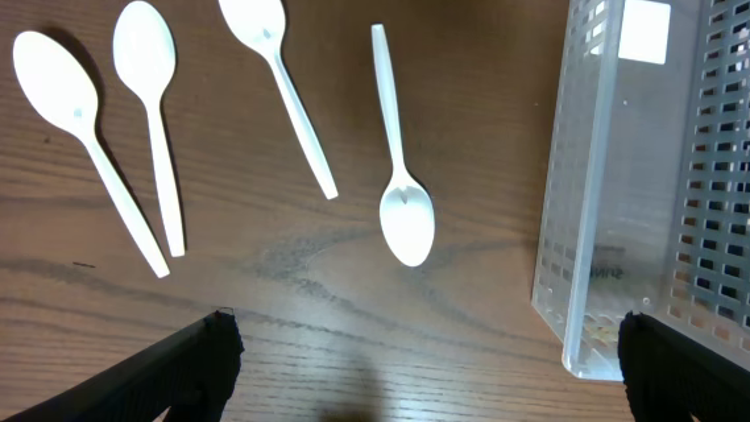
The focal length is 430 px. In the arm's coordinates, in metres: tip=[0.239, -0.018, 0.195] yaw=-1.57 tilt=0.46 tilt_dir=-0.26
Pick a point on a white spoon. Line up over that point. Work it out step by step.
White spoon: pixel (405, 202)
Where the gripper would land: (384, 230)
Gap right in the image ≈ 0.014 m
Gap up in the image ≈ 0.020 m
Image right, in the arm's axes = (cos(yaw), sin(yaw)) = (cos(-1.57), sin(-1.57)) = (0.001, -1.000)
Image up, in the arm's axes = (-sin(yaw), cos(yaw)) = (1.000, 0.001)
Move = gap right × image right + gap up × image up = 0.014 × (0.001, -1.000) + 0.020 × (1.000, 0.001) = (0.020, -0.014) m
Target = tip + move = (0.239, -0.018) + (0.020, -0.014) = (0.259, -0.032) m
Length of the move = √(0.020² + (-0.014)²) = 0.024 m
Lined up to begin with (within 0.02 m)? 0.024 ≥ 0.02, so no
